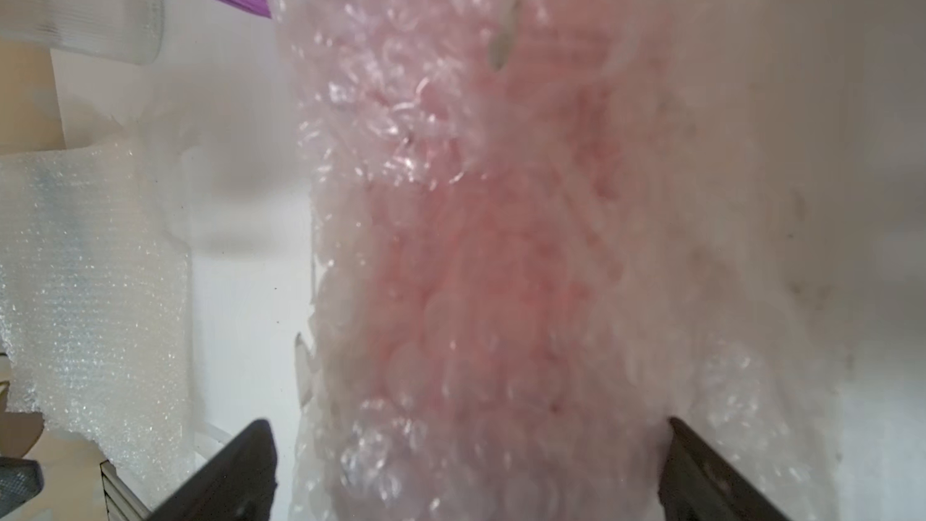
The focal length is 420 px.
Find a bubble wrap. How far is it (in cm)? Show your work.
Location: (84, 269)
Edges: (51, 151), (137, 478)
Span in the image = √((137 − 51)² + (478 − 151)²) = 338 px
Actual span ≈ 35.6 cm
Depth = focal length × actual span / span in the image = 420 × 35.6 / 338 = 44.2 cm
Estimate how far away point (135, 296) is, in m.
0.419
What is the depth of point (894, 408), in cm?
10.5
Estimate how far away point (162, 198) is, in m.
0.364
